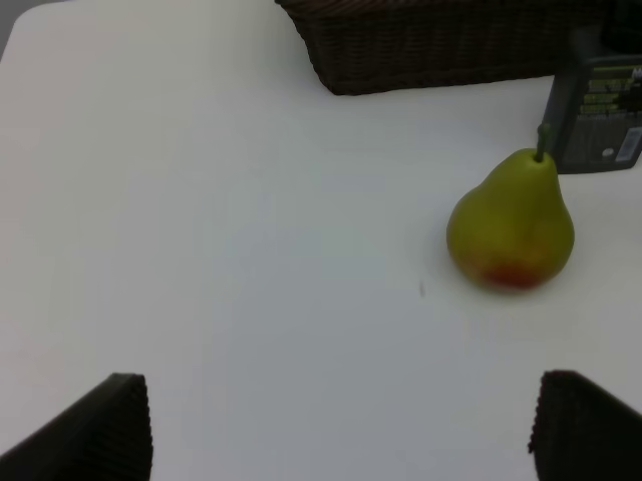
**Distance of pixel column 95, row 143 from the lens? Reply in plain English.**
Roughly 459 millimeters.

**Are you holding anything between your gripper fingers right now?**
No, there is nothing between my gripper fingers.

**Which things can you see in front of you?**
I can see a pear, a dark woven basket, a black container with printed text, a white table and two black gripper fingertips.

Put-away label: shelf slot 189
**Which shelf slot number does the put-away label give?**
Slot 189.

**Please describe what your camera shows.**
A green pear with a reddish patch lies on a white table near a black container with printed text and a dark woven basket, with my two black gripper fingertips at the lower corners.

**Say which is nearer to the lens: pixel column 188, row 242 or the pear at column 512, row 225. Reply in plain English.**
The pear at column 512, row 225 is nearer the lens.

